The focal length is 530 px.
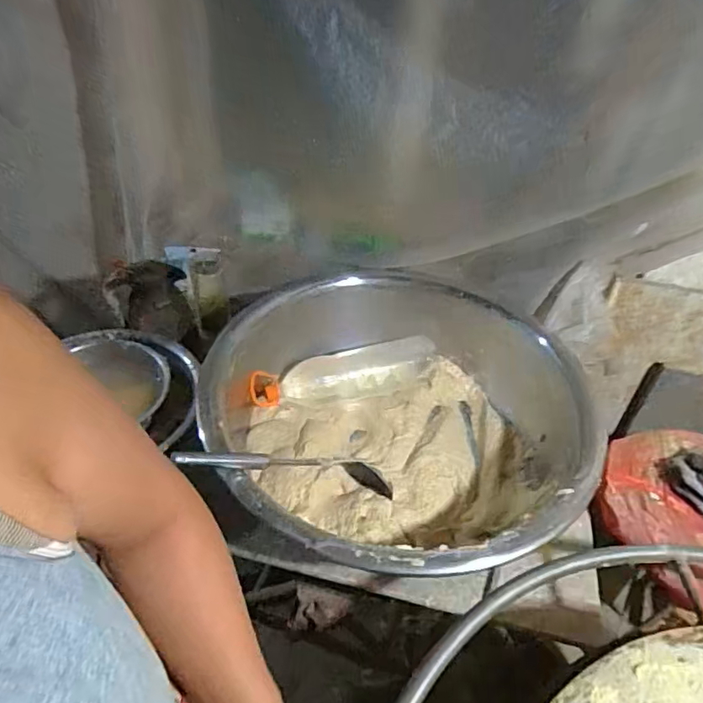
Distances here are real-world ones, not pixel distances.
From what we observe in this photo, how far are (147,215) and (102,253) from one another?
163mm

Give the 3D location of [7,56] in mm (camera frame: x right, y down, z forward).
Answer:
(-641, -549, 985)

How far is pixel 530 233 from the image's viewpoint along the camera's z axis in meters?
0.939

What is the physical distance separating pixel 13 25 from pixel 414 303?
896mm

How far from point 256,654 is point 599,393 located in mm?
929

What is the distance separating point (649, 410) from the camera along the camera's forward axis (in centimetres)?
109.7

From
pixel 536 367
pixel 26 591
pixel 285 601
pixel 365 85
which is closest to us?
pixel 26 591

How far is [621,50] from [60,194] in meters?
1.094

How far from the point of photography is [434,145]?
0.907 m

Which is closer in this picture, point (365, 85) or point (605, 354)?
point (365, 85)

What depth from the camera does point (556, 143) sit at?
0.855 metres

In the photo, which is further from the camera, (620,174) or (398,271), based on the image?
(398,271)

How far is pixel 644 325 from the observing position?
3.354 feet

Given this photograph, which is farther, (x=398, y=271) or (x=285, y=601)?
(x=285, y=601)

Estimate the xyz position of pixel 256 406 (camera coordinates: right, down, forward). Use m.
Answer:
(-0.169, 0.097, 0.938)

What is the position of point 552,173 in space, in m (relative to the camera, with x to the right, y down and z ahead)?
(0.327, -0.289, 0.864)

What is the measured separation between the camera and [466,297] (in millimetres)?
1039

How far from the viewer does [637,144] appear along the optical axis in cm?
77.5

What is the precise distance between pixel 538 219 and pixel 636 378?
411 millimetres

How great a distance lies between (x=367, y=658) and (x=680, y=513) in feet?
2.649

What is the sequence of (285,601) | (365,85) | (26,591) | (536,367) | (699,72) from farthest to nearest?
(285,601)
(536,367)
(365,85)
(699,72)
(26,591)

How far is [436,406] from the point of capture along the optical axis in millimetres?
1016

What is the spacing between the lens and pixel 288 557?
0.786 m
